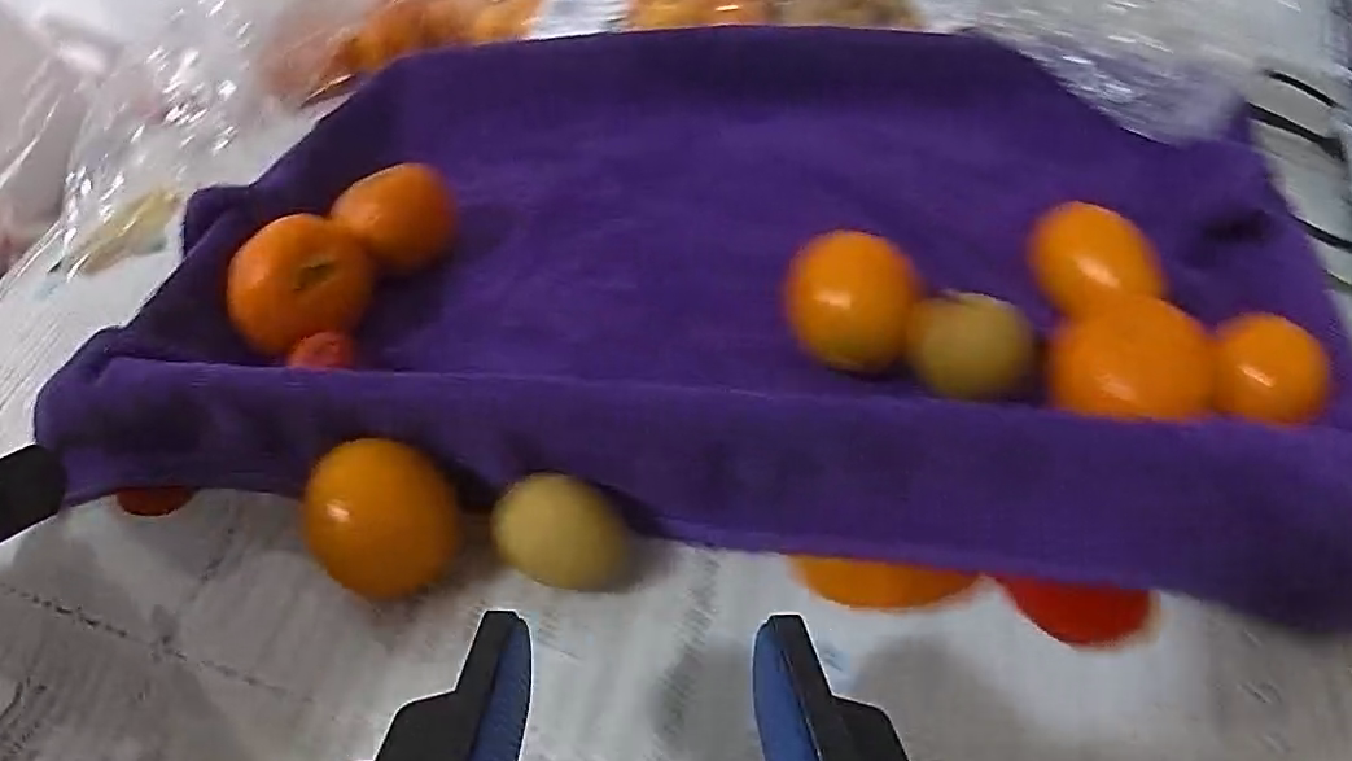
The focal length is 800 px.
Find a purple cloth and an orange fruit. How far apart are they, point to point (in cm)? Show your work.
Purple cloth: at (688, 174), depth ~ 27.0 cm
Orange fruit: at (380, 519), depth ~ 15.6 cm
Difference across the image ~ 12.9 cm
Depth difference = 27.0 - 15.6 = 11.4 cm
Total distance = sqrt(difference across the image**2 + depth difference**2) = sqrt(12.9**2 + 11.4**2) = 17.2 cm
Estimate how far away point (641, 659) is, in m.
0.154
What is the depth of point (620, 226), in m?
0.252
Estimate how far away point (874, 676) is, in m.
0.144
